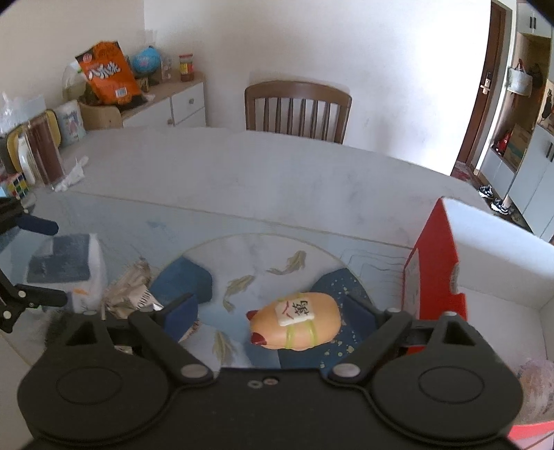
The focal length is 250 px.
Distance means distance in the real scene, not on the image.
distance from point x=134, y=286 to point x=230, y=41? Roughly is fine.
approximately 46 inches

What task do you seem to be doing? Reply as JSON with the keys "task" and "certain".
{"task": "possibly picking up items from the table and packing them into the open box", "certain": false}

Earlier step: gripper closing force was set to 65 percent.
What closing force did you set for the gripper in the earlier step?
65 percent

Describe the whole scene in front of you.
You are looking across a pale table with a rounded orange-brown item in the middle, crumpled packages on the left and an open red box with a white inside on the right. Your dark gripper fingers show along the bottom, and another black mechanical part reaches in from the left. Behind the table are a wooden chair, a white wall and a cabinet with items on top.

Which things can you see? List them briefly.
Table, wooden chair, open box, rounded orange-brown item, crumpled packages, orange bag, blue globe-like ball, cabinet, gripper fingers

